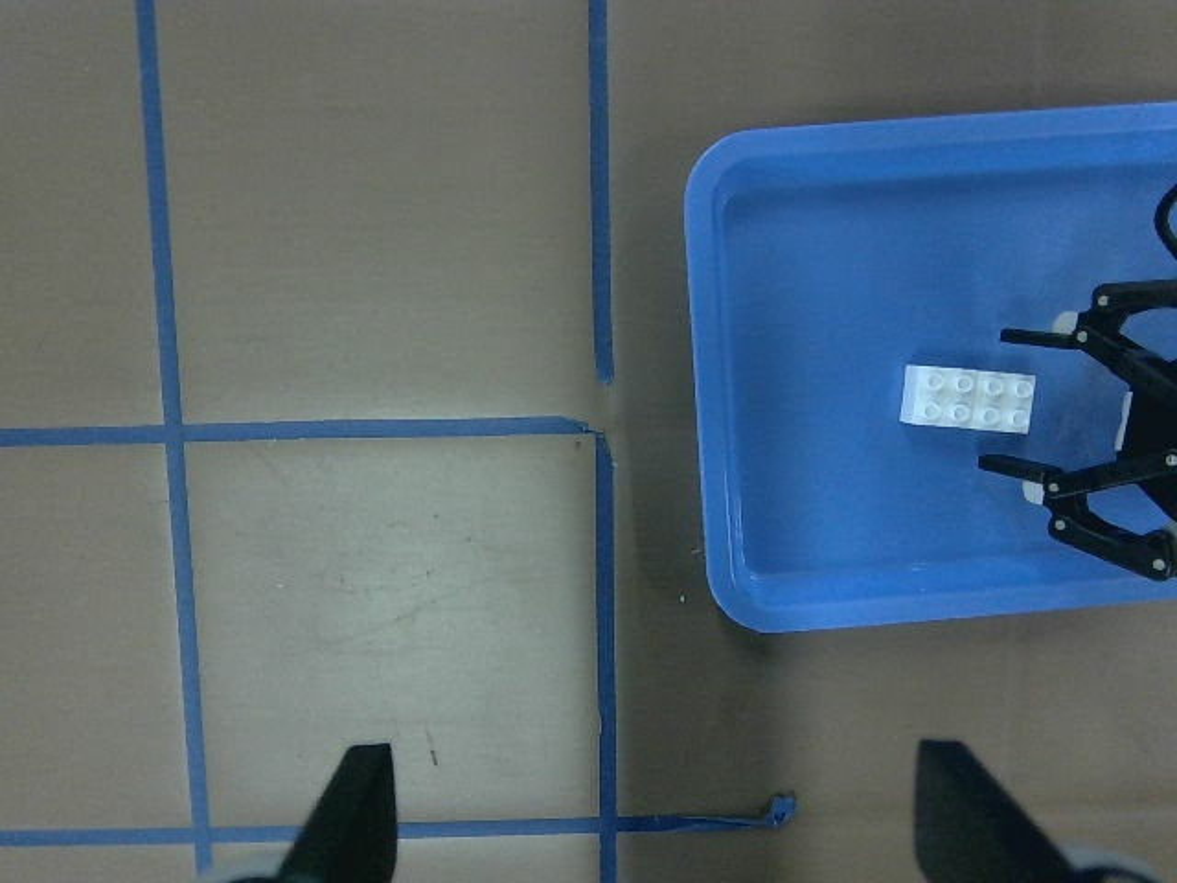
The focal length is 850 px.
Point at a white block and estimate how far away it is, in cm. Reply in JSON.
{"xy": [942, 396], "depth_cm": 46.5}
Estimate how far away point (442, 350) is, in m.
0.476
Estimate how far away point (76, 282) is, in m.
0.468
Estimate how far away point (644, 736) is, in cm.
50.3
